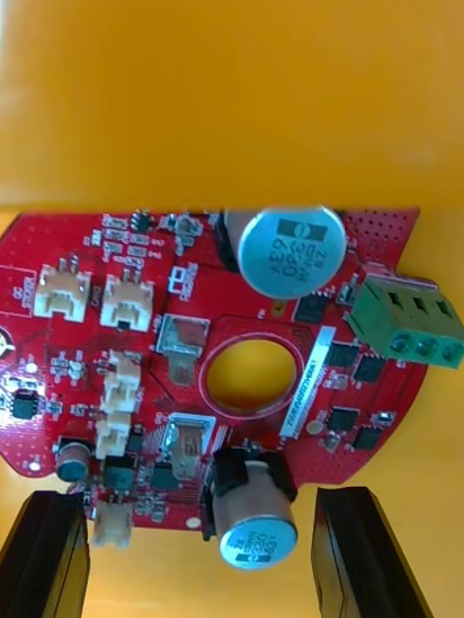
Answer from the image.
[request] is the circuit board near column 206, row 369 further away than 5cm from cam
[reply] yes
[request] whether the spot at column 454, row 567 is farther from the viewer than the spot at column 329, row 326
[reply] yes
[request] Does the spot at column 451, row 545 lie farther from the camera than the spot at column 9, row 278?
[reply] yes
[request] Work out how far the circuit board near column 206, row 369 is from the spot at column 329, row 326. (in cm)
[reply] 2.5cm
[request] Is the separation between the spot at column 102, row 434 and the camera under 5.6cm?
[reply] no
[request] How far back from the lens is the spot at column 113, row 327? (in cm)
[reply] 9.3cm
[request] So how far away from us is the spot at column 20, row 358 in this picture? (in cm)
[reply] 9.4cm
